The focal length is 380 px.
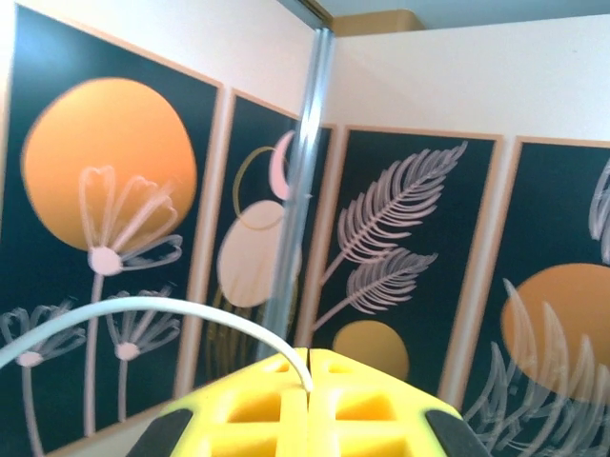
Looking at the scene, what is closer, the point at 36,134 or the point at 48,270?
the point at 36,134

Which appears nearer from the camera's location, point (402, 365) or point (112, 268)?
point (112, 268)

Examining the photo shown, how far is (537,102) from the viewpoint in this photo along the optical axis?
647 mm

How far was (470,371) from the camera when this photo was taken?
0.712 meters

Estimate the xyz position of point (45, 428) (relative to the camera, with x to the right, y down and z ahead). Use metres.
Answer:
(-0.381, 0.293, 0.551)

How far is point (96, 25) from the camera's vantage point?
49.3cm

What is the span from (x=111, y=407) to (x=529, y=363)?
728 mm

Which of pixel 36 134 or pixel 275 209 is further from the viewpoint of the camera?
pixel 275 209

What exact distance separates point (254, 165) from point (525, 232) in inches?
20.97

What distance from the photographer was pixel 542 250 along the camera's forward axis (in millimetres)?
645

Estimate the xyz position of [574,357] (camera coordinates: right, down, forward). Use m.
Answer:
(0.452, 0.212, 0.622)

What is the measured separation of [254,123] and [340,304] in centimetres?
44.2

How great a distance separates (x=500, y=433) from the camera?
0.683 m

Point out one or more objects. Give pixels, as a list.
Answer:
- pale cable (143,301)

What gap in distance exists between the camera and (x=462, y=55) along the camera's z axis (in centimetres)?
71.5

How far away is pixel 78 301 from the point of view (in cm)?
55.2

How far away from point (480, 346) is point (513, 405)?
0.367 ft

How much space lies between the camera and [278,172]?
86.5 centimetres
